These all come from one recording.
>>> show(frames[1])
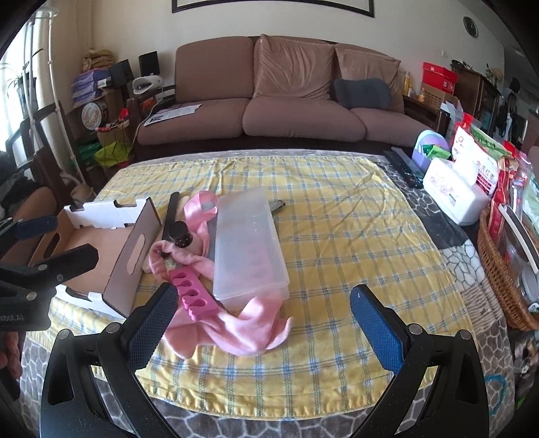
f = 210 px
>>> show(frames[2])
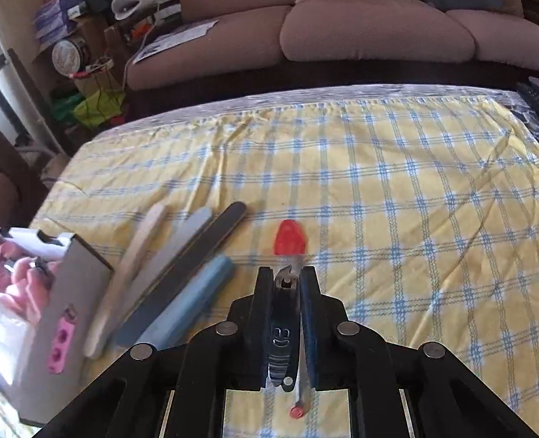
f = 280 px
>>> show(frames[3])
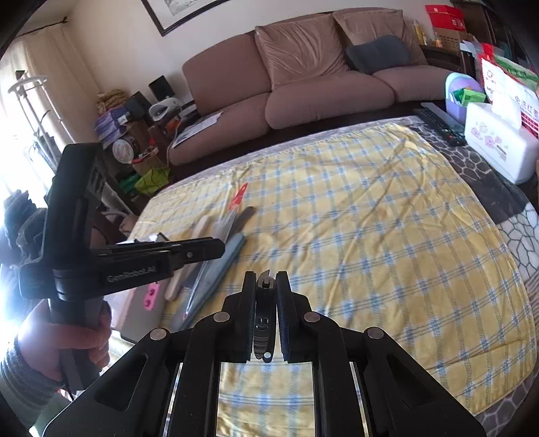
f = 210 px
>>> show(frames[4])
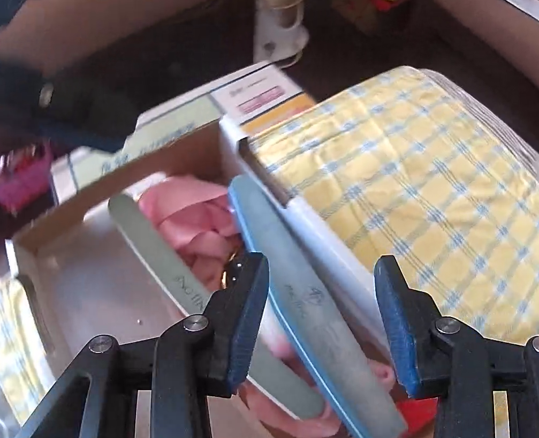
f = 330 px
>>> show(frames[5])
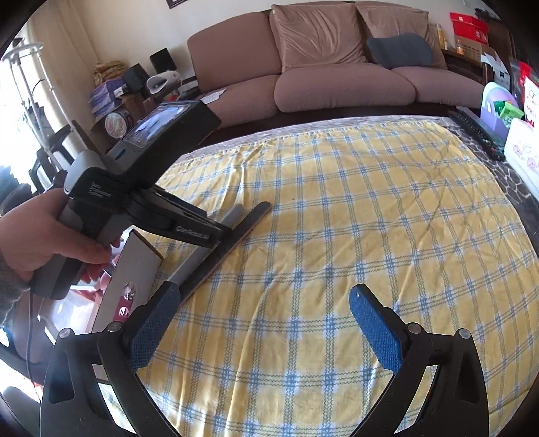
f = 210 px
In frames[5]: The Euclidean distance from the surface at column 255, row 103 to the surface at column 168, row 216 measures 82.2 centimeters.
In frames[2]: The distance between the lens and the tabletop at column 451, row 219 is 20.4 centimeters.
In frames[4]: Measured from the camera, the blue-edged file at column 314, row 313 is 15.9 centimeters away.
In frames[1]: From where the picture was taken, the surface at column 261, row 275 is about 20.4 centimeters away.
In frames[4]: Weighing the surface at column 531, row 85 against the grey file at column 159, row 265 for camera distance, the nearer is the grey file at column 159, row 265.
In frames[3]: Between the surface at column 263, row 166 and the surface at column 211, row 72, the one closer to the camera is the surface at column 263, row 166.
